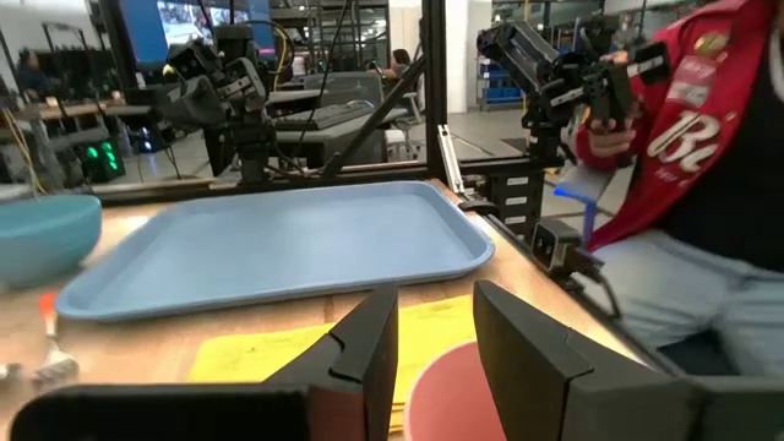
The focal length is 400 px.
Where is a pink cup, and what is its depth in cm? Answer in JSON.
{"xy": [450, 408], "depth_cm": 16.5}
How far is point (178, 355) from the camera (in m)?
0.323
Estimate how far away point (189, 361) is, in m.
0.316
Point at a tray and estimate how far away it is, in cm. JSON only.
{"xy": [254, 249], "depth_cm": 51.9}
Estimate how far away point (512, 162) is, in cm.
84.1
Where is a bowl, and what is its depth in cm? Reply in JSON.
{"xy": [50, 232], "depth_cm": 42.3}
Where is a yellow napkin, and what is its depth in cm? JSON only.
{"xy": [238, 359], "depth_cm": 30.0}
